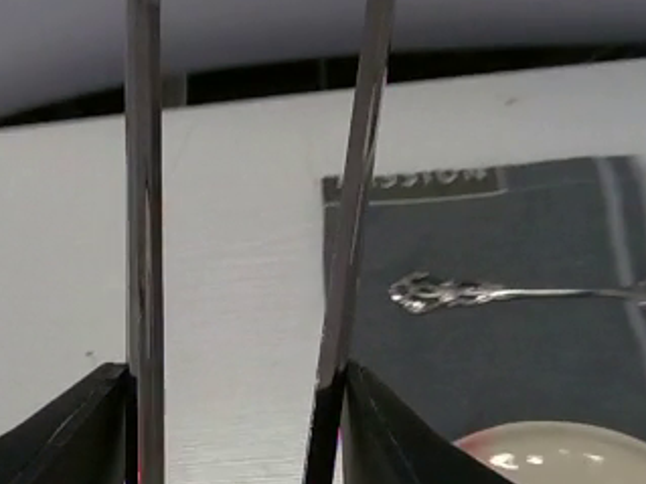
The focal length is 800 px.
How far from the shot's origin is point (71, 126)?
53.2 cm

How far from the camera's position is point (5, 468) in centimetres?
9.0

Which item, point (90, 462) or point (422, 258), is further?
point (422, 258)

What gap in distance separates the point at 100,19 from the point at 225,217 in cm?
14.6

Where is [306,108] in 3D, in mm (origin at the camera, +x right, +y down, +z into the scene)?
(-11, -86, 524)

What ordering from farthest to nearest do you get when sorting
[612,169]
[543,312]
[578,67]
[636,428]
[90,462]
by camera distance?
[578,67]
[612,169]
[543,312]
[636,428]
[90,462]

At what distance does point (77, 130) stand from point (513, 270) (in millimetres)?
296

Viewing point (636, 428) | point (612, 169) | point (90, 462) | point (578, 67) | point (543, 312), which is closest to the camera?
point (90, 462)

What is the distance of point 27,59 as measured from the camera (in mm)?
515

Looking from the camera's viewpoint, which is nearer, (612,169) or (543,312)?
(543,312)

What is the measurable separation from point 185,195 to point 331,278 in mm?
112

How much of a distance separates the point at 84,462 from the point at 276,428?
1.089 feet

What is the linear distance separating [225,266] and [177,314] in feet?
0.14

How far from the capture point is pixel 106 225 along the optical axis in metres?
0.49

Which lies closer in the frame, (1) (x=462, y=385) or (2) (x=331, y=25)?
(1) (x=462, y=385)

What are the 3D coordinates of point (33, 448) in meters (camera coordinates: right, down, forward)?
(-0.037, 0.026, 0.097)

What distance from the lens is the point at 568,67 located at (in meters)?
0.53

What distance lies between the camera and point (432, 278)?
46.1 cm

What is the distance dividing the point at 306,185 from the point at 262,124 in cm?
5.5

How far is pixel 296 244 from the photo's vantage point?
1.577ft

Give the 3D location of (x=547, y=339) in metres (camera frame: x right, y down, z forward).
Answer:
(0.123, 0.054, 0.441)

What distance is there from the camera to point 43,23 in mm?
490

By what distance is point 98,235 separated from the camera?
0.49 metres
